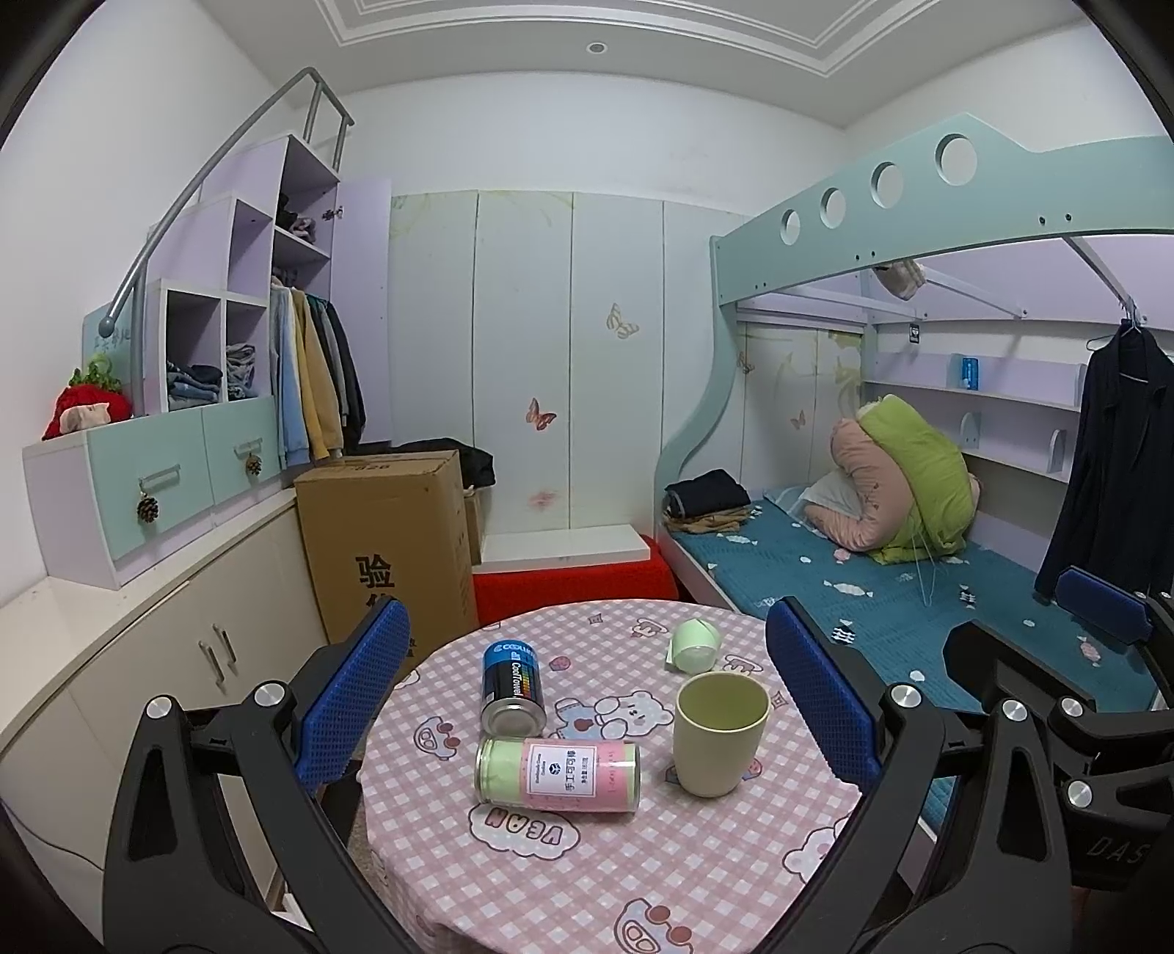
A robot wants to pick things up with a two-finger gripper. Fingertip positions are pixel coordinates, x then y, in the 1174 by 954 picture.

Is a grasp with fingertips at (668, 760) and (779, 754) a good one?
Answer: No

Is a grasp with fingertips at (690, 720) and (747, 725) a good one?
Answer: No

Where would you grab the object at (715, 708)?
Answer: [[668, 718], [770, 730]]

